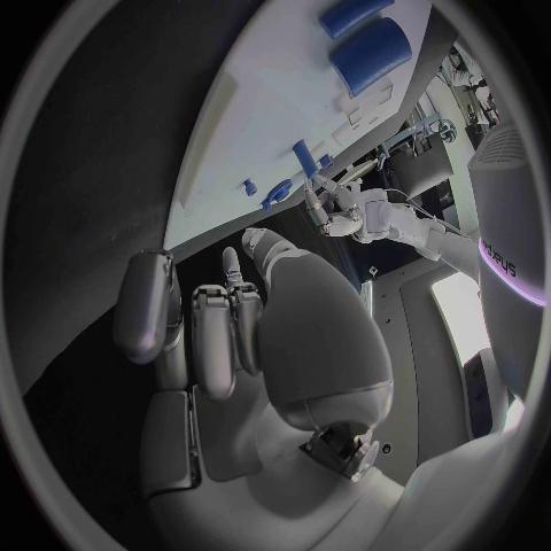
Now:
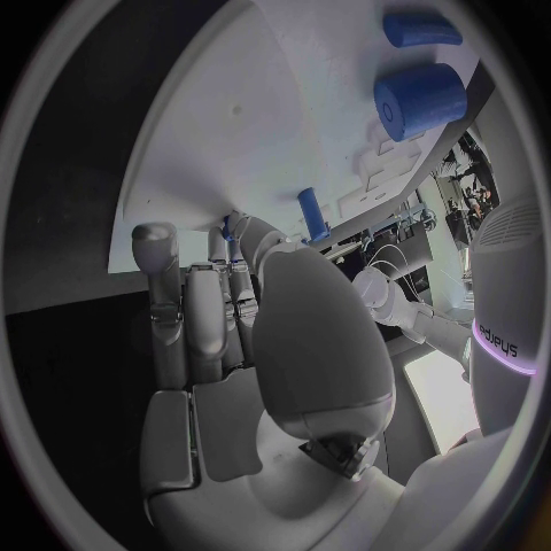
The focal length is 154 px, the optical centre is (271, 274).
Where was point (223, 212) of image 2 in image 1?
[242, 179]
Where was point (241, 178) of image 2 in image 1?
[250, 156]
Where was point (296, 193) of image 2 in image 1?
[291, 146]
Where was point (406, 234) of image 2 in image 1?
[424, 147]
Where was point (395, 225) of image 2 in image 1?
[411, 137]
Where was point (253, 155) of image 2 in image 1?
[255, 142]
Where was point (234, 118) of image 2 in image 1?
[240, 132]
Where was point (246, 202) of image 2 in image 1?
[256, 167]
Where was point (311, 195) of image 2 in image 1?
[303, 145]
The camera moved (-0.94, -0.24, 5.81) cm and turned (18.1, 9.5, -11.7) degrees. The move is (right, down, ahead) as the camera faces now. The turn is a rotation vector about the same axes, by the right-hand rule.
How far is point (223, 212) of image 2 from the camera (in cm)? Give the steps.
In image 1: (242, 179)
Lens distortion: too large to triangulate
Estimated depth ≈ 11.0 cm
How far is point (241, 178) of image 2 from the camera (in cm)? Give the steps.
In image 1: (250, 156)
Lens distortion: too large to triangulate
Estimated depth ≈ 8.5 cm
